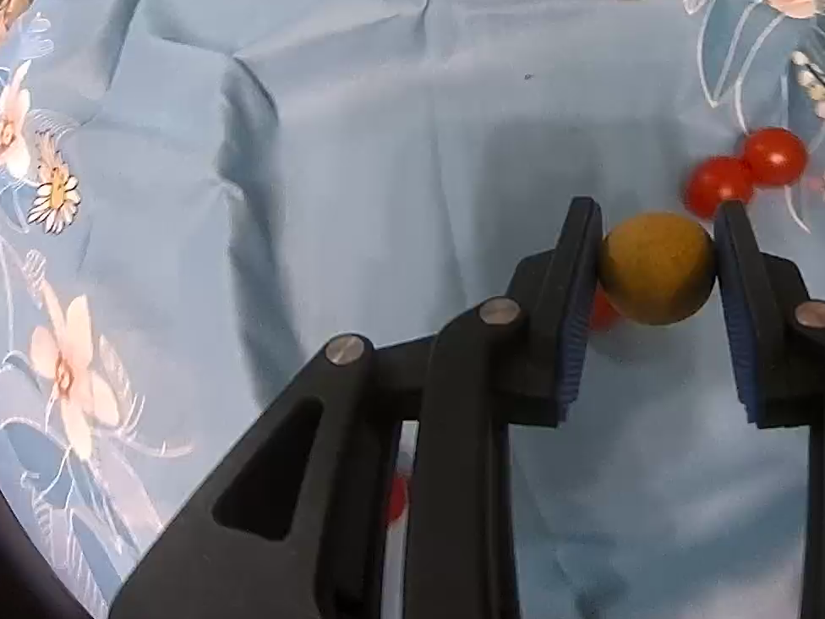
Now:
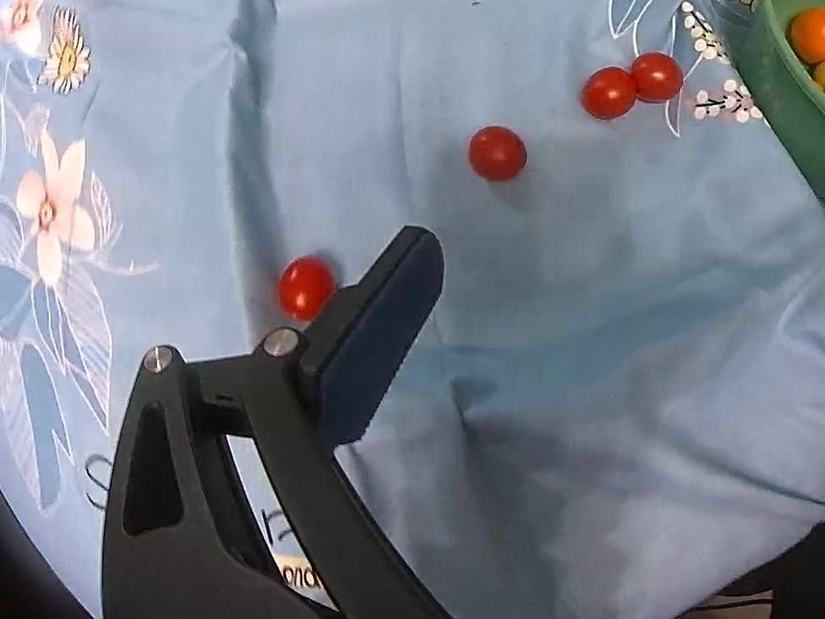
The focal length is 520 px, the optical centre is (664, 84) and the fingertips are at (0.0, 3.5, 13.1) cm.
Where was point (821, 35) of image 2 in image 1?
out of view
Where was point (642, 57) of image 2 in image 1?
[755, 135]
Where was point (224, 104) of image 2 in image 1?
[225, 262]
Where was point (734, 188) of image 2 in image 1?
out of view
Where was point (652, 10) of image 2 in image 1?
[757, 66]
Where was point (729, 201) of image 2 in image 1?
out of view
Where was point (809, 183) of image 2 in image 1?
out of view
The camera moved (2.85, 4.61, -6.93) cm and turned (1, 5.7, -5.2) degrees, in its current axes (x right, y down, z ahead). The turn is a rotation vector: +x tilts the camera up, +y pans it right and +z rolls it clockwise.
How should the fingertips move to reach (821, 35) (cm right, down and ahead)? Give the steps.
Same point in image 1: out of view, so can't triangulate
Depth ~ 36.2 cm
Right of the camera ~ 11.3 cm
Down from the camera ~ -3.6 cm
Offset = (right, down, depth) - fingertips = (11.3, -3.6, 36.2) - (0.0, 3.5, 13.1) = (11.3, -7.1, 23.1) cm
Would the fingertips close on that exact spot? no
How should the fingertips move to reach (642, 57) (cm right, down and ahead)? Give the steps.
Same point in image 1: (755, 135)
Lens distortion: small
With the camera's turn undone = (755, 135) rotated by (-1, -5.7, 5.2) degrees = (697, 149)
Parallax in y = 149 - 57 = 92 px
Pixels from centre = 149 - 84 = 65 px
Depth = (focal length * move down - pixels from centre * move ahead) / parallax = (520 * 4.61 - 65 * (-6.93)) / 92 = (2397.2 - (-450.45)) / 92 = 2847.65 / 92 = 31.0 cm
Right of the camera = (x - centre x) * depth / focal length = (642 - 664) * 31.0 / 520 = -1.3 cm
Down from the camera = (y - centre y) * depth / focal length = (57 - 84) * 31.0 / 520 = -1.6 cm
Offset = (right, down, depth) - fingertips = (-1.3, -1.6, 31.0) - (0.0, 3.5, 13.1) = (-1.3, -5.1, 17.9) cm
Would the fingertips close on that exact spot? no
